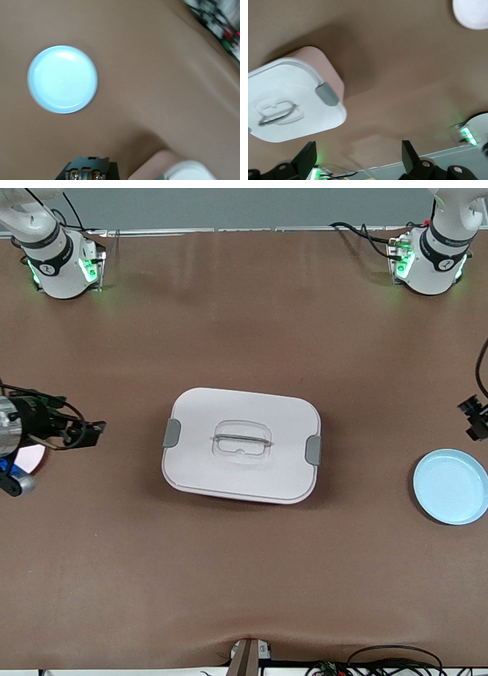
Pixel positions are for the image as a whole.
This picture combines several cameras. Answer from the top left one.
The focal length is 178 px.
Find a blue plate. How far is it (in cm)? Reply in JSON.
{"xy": [62, 78], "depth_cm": 50.1}
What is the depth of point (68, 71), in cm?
49.8
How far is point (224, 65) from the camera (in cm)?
53.8
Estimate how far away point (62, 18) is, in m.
0.47
